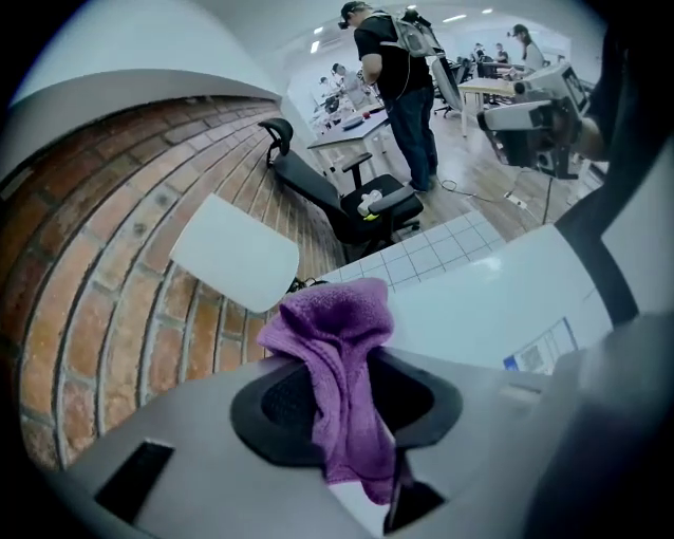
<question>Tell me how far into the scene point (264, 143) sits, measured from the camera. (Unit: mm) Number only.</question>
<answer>754</answer>
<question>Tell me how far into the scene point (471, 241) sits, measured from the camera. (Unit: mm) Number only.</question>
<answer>338</answer>
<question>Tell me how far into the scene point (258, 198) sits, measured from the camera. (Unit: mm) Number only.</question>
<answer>537</answer>
